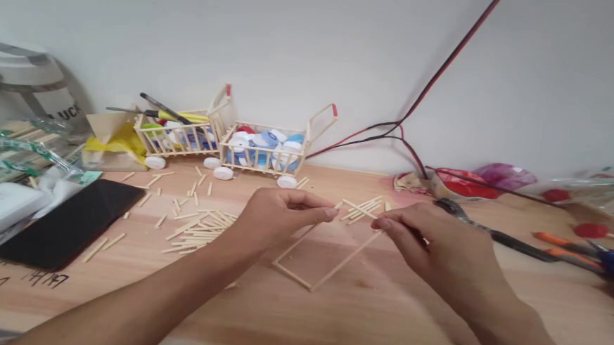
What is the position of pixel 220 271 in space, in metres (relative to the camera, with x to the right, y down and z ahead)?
(-0.069, 0.105, 0.159)

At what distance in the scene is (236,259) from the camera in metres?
0.166

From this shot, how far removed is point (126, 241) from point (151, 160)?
0.590ft

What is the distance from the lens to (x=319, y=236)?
0.308 m

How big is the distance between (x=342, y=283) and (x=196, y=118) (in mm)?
363

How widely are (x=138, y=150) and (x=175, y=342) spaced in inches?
14.16

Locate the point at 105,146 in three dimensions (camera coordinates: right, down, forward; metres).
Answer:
(-0.314, -0.055, 0.303)

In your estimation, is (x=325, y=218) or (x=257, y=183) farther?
(x=257, y=183)

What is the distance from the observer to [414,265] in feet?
0.710

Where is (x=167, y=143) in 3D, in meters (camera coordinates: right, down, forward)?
(-0.221, -0.062, 0.327)

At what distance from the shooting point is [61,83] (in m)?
0.303

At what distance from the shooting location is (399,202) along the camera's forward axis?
41.9 centimetres

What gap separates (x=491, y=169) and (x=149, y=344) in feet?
1.903

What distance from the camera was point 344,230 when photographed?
1.095ft

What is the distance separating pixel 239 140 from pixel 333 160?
7.62 inches

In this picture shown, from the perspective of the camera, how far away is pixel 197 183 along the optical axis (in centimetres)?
34.0

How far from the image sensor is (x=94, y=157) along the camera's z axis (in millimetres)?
300

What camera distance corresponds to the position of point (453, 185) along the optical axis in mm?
480

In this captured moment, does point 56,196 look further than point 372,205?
No

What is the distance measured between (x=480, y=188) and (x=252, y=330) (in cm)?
46.0
